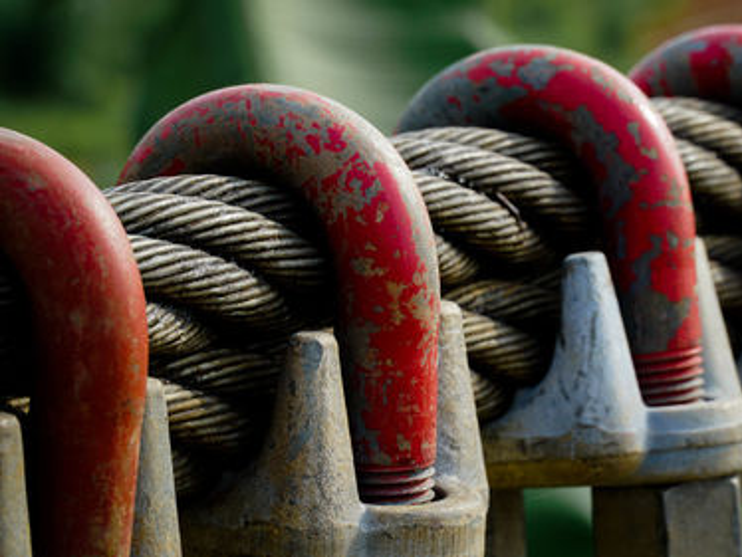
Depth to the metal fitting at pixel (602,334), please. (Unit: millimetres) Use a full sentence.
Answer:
The metal fitting at pixel (602,334) sits 478 mm from the camera.
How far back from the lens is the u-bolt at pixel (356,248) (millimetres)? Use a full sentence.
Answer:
The u-bolt at pixel (356,248) is at a depth of 429 mm.
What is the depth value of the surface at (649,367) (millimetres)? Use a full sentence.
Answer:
Relative to the camera, the surface at (649,367) sits at a depth of 492 mm.
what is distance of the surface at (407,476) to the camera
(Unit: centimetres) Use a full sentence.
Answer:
Looking through the camera, the surface at (407,476) is about 43.5 cm away.
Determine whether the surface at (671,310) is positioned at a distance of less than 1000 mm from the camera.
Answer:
yes
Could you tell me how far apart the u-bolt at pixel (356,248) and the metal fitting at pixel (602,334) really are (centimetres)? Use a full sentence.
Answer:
The segment joining the u-bolt at pixel (356,248) and the metal fitting at pixel (602,334) has a length of 7.2 cm.
